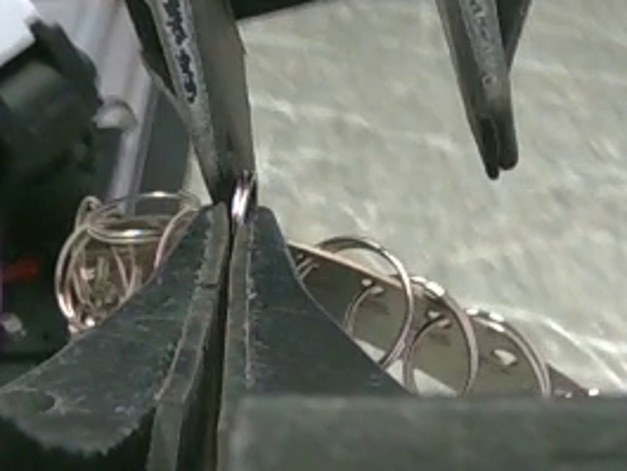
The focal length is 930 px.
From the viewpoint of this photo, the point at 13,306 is 21.9 inches away.
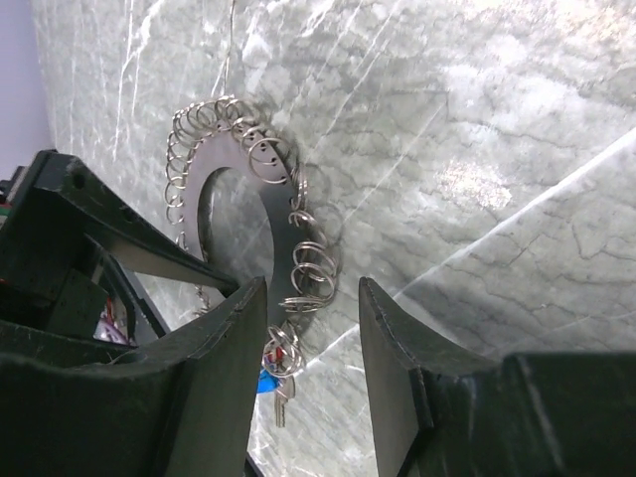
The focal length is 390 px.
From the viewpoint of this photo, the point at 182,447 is 2.6 inches away.
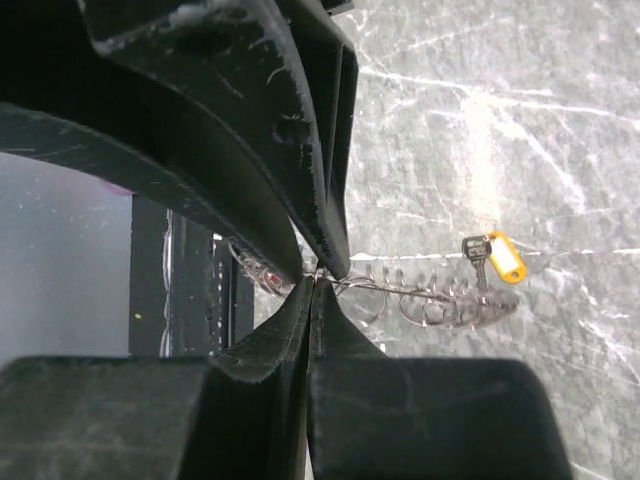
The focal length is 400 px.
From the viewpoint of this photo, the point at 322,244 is 5.0 inches away.
